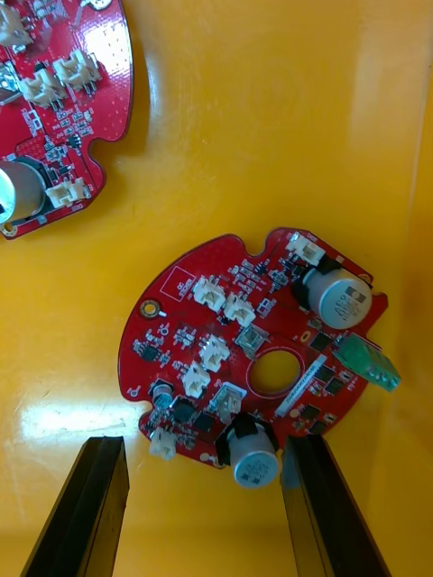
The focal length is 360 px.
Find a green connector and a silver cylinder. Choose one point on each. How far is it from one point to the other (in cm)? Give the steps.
Green connector: at (355, 353), depth ≈ 11.6 cm
Silver cylinder: at (20, 189), depth ≈ 9.0 cm
Difference across the image ≈ 10.8 cm
Depth difference = 11.6 − 9.0 = 2.6 cm
Distance = √(difference across the image² + depth difference²) = √(10.8² + 2.6²) = 11.1 cm
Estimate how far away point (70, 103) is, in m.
0.095
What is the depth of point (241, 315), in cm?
10.6
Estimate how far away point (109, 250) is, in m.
0.119
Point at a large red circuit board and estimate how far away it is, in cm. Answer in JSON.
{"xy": [104, 31], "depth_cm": 8.9}
